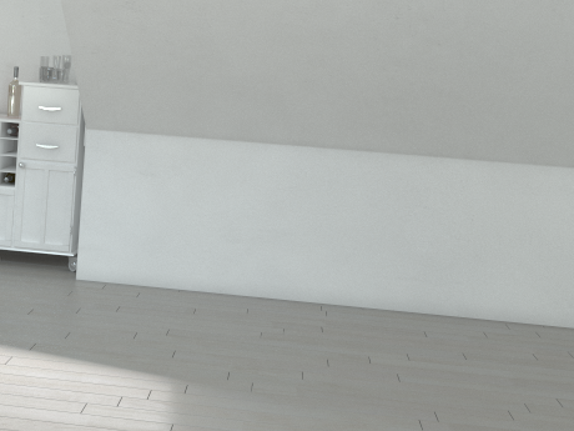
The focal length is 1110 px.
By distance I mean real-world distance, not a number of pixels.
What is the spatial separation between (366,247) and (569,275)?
3.76 ft

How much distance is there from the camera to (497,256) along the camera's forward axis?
6605 millimetres

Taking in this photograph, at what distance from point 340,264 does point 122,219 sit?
130 centimetres

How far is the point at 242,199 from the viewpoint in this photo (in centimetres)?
657

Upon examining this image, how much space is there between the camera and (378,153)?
21.4ft

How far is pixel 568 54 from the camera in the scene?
5625mm

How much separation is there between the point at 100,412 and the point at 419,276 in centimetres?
280

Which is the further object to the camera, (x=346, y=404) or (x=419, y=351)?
(x=419, y=351)

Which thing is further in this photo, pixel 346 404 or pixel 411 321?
pixel 411 321

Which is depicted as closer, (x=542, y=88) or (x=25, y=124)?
(x=542, y=88)

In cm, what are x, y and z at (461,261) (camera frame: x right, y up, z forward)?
(99, -25, 661)

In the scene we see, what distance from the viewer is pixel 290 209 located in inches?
259

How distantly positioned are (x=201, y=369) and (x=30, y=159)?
235 centimetres

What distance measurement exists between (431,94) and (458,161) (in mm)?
670

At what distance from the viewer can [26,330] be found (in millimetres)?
5356

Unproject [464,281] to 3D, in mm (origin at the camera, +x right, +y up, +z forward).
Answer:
(1009, -368, 6624)

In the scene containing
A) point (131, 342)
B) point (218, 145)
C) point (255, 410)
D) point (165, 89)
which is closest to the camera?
point (255, 410)

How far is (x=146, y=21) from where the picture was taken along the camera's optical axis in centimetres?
558

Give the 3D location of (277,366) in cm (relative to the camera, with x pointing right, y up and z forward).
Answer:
(-5, -68, 519)

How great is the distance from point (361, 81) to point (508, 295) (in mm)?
1600

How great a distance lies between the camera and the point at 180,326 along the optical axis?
18.8 ft

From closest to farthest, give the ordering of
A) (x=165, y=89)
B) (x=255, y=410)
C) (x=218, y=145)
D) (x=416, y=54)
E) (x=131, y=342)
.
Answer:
(x=255, y=410) < (x=131, y=342) < (x=416, y=54) < (x=165, y=89) < (x=218, y=145)

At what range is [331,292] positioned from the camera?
6.64 meters
